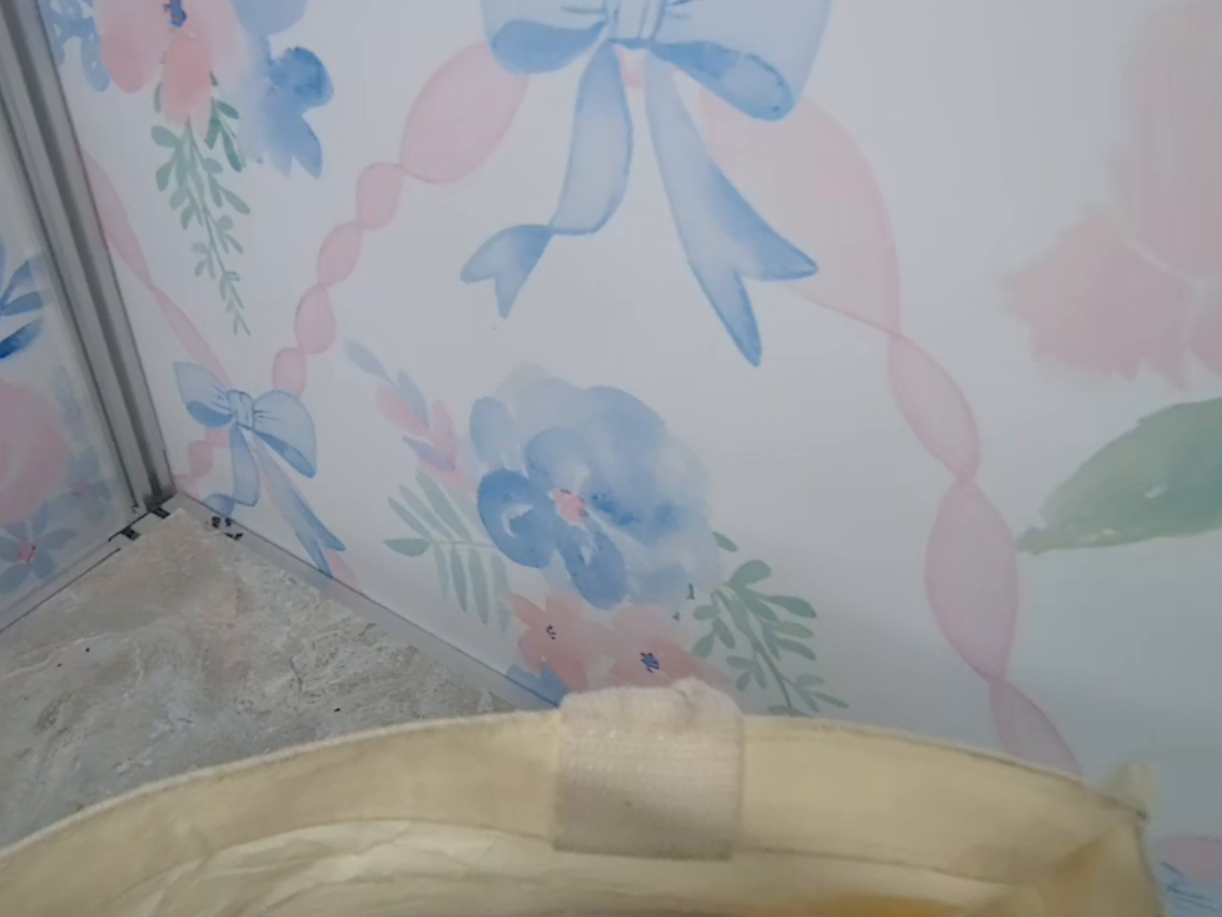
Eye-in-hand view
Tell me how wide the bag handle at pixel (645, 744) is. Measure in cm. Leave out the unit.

3.9

